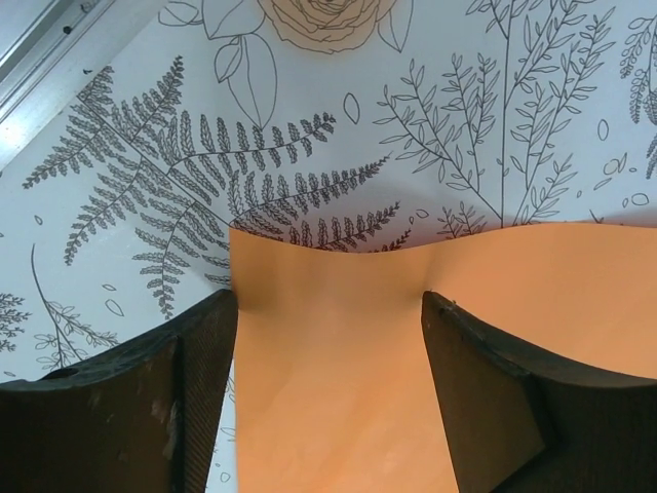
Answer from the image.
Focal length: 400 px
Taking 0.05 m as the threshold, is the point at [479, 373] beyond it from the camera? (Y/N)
Y

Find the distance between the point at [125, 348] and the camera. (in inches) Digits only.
3.6

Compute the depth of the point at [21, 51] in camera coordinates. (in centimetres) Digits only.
10.2

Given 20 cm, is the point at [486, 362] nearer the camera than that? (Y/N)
Y

